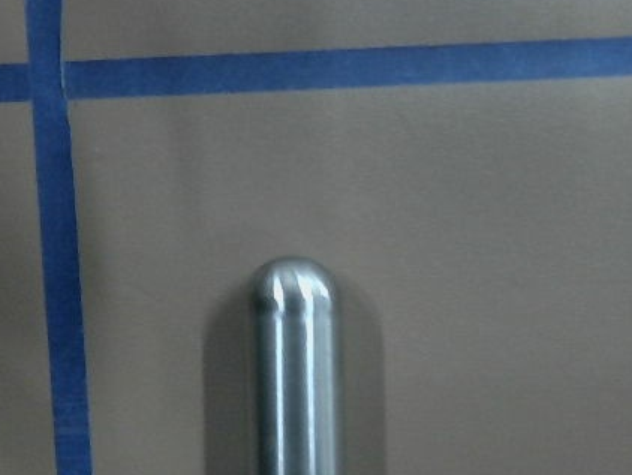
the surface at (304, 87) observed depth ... 178 mm
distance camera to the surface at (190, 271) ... 181 mm
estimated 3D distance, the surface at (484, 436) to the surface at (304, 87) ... 103 mm
